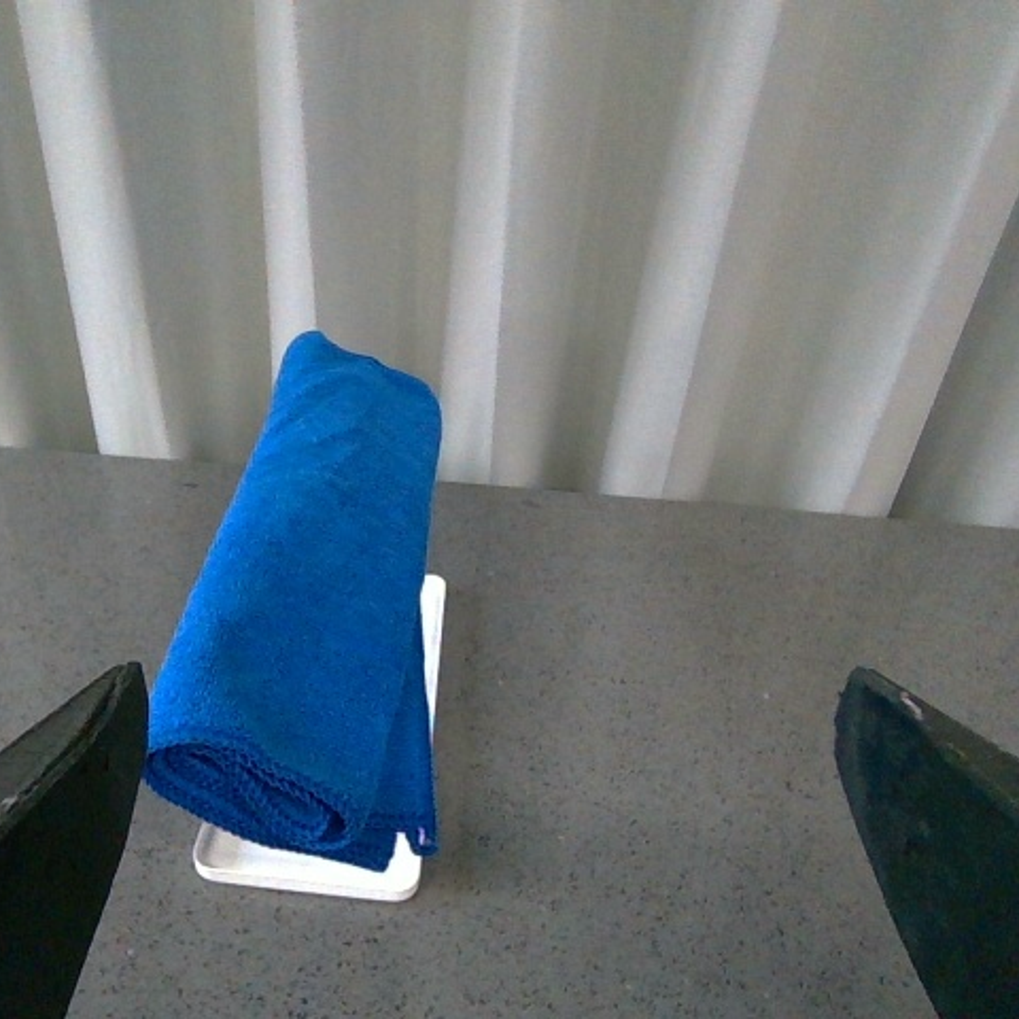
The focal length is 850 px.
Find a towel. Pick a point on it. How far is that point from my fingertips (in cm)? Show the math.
Where the fingertips would meet: pixel (481, 700), depth ~ 10.2 cm
Towel: pixel (315, 572), depth ~ 33.4 cm
Forward = object depth - fingertip depth = 33.4 - 10.2 = 23.2 cm
Right of the fingertips ~ -4.5 cm
Down from the fingertips ~ -0.2 cm
Total distance = sqrt(forward**2 + right**2 + down**2) = sqrt(23.2**2 + (-4.5)**2 + (-0.2)**2) = 23.6 cm
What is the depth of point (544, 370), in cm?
66.3
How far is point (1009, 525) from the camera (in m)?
0.704
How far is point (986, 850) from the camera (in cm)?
7.7
